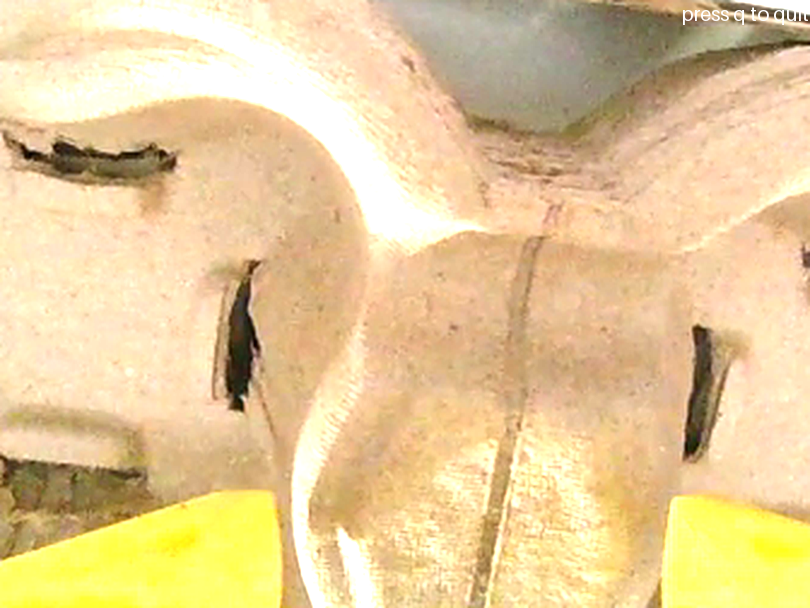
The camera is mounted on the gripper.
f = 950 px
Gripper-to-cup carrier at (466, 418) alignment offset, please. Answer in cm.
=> Left: 0.1 centimeters; up: 1.1 centimeters.
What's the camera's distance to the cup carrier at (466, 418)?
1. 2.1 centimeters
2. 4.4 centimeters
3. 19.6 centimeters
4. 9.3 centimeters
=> 4
